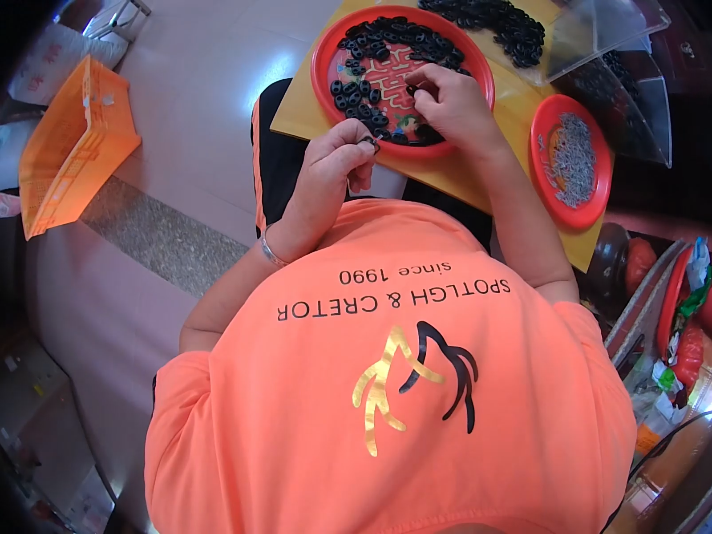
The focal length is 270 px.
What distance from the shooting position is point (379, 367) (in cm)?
15.6

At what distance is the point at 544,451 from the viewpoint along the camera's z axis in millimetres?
105

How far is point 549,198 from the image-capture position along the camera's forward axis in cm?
34.6

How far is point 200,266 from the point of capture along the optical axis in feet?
2.827

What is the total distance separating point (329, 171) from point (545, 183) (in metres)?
0.349

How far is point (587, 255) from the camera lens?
0.385m

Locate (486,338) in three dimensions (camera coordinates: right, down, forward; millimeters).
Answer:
(84, 45, 158)

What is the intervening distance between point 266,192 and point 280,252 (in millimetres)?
194

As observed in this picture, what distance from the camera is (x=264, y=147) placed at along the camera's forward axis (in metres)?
0.388

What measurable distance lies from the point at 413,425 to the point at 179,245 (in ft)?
3.275

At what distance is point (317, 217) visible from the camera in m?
0.234

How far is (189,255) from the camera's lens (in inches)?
33.34

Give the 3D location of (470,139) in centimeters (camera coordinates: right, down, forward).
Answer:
(11.3, -13.3, 24.0)

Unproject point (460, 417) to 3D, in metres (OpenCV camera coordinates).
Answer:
(0.060, 0.087, 0.132)

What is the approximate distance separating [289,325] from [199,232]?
0.841m

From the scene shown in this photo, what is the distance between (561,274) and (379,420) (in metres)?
0.277

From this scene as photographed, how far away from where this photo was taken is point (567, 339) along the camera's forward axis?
155mm
